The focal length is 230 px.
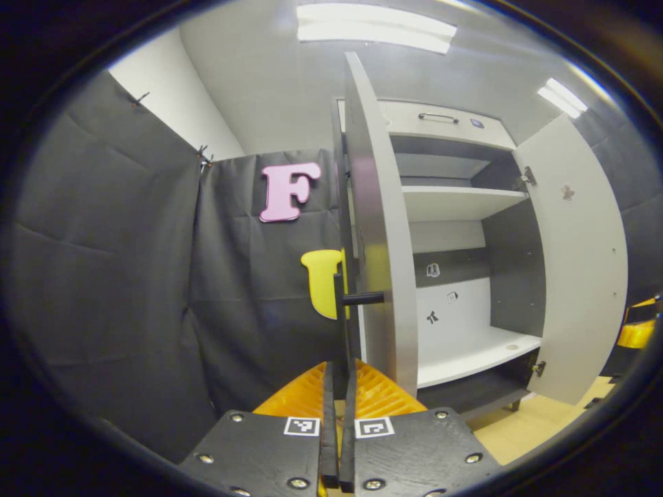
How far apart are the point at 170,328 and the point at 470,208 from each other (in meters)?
0.383

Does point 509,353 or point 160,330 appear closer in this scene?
point 509,353

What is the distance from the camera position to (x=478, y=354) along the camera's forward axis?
13.8cm

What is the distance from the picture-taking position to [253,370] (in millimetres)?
254

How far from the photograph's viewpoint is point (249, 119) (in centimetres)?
50.3

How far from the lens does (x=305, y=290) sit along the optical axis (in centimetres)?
27.6

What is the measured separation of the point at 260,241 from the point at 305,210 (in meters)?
0.079

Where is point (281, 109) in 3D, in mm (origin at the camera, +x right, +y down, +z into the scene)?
(-140, -428, 477)

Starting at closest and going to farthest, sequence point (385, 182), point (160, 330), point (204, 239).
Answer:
point (385, 182) < point (160, 330) < point (204, 239)

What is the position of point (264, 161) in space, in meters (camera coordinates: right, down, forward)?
(-0.105, -0.154, 0.312)

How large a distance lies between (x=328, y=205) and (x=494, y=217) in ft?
0.695

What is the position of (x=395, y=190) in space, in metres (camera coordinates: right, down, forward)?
(0.027, -0.028, 0.088)

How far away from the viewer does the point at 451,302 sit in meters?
0.205

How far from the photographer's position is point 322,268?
27.6 cm

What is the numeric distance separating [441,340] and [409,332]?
16.2cm

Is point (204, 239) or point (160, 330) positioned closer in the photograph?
point (160, 330)

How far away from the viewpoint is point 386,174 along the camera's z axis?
0.090 meters

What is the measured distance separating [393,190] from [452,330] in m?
0.200

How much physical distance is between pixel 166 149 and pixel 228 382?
1.349ft

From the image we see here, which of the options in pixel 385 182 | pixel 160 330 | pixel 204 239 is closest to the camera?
pixel 385 182

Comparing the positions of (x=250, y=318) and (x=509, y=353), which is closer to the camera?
(x=509, y=353)

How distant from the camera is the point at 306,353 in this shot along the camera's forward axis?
0.263m

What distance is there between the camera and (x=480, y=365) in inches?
4.53
